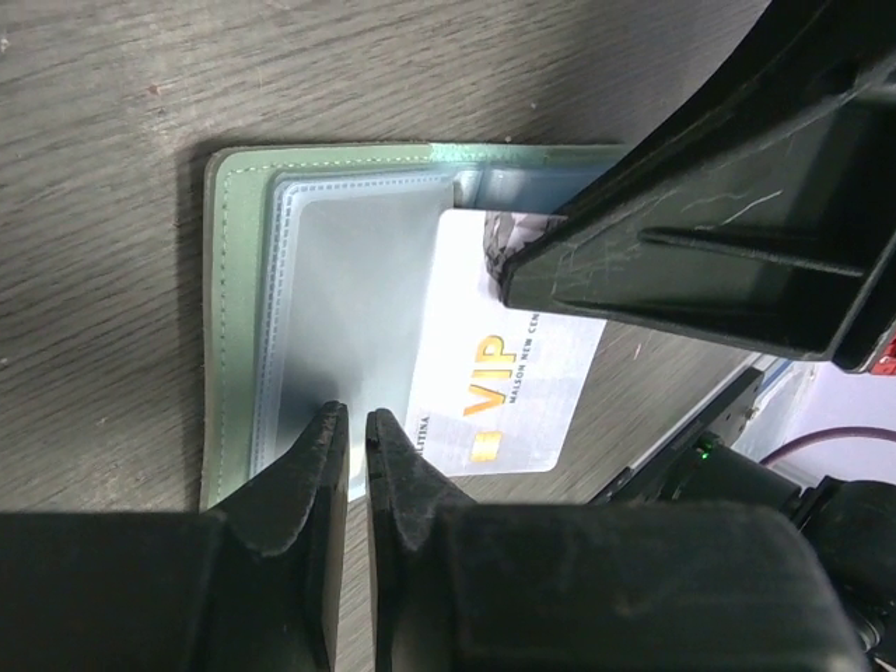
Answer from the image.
[request] Which side of the white credit card seen at <504, 357> is its far side from the gripper, right or left, as the camera sees it?
[reply] right
[request] Told to pick the object farther right in the photo, which should the robot choose: the white credit card seen at <504, 357> or the wallet?
[reply] the white credit card
